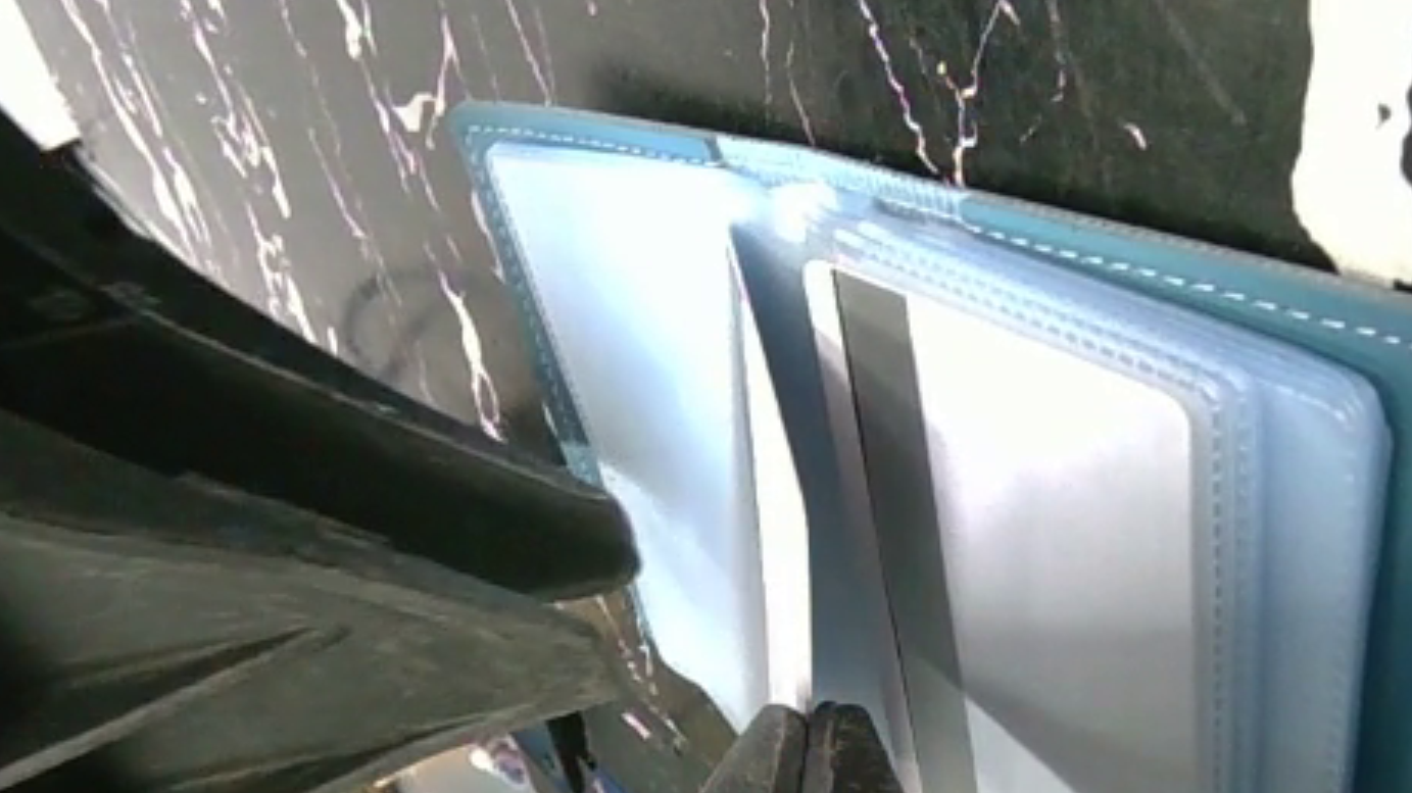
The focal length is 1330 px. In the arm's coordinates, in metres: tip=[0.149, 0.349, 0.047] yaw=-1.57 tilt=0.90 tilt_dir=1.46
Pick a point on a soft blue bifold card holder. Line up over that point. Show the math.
Soft blue bifold card holder: at (1085, 485)
Going straight down, the gripper lands at: (947, 642)
Offset right in the picture: about 0.016 m
Offset up in the picture: about 0.035 m
Picture right, in the arm's axes = (cos(yaw), sin(yaw)) = (cos(-1.57), sin(-1.57)) = (0.001, -1.000)
Picture up, in the arm's axes = (-sin(yaw), cos(yaw)) = (1.000, 0.001)
Move = offset right * picture right + offset up * picture up = 0.016 * (0.001, -1.000) + 0.035 * (1.000, 0.001) = (0.035, -0.016) m
Target = tip + move = (0.149, 0.349) + (0.035, -0.016) = (0.184, 0.333) m
Length of the move = sqrt(0.035^2 + (-0.016)^2) = 0.038 m
Already lined up (within 0.02 m)? 0.038 >= 0.02, so no
